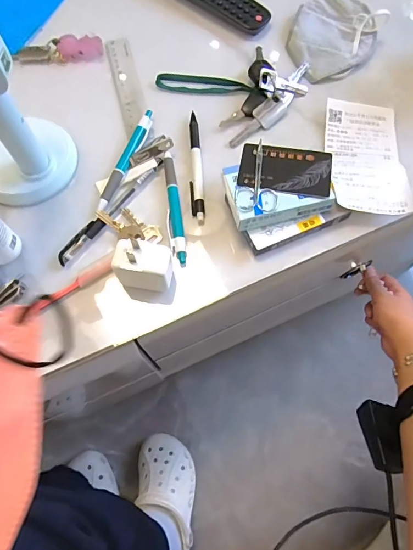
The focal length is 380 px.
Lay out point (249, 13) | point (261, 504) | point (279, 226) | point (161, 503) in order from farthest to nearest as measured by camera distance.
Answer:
point (261, 504) → point (161, 503) → point (249, 13) → point (279, 226)

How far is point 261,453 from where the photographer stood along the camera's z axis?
0.791 metres

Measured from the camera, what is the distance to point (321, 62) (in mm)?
451

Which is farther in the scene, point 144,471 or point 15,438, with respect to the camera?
point 144,471

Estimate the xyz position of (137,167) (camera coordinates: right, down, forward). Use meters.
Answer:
(-0.071, -0.111, 0.395)

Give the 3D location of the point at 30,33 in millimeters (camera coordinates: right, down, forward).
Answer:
(-216, -297, 471)

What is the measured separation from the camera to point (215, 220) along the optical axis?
1.257 feet

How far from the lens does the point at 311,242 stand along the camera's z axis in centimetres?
37.6

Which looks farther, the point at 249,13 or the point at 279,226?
the point at 249,13

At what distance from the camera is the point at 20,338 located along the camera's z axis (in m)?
0.216

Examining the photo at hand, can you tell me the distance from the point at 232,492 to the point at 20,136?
736mm

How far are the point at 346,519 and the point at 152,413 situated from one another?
41.8 centimetres

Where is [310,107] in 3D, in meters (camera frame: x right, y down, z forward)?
(0.118, -0.190, 0.435)

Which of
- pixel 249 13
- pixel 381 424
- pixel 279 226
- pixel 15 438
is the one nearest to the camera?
pixel 15 438

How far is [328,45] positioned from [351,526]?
30.94 inches

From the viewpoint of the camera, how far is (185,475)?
2.374ft

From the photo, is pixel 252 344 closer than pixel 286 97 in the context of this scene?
No

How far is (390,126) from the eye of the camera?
1.391 feet

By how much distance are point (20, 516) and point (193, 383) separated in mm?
623

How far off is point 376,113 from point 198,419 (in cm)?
65.0

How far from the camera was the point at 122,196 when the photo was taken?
0.387 metres

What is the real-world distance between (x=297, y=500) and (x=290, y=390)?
0.208 meters

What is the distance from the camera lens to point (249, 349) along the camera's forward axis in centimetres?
85.7
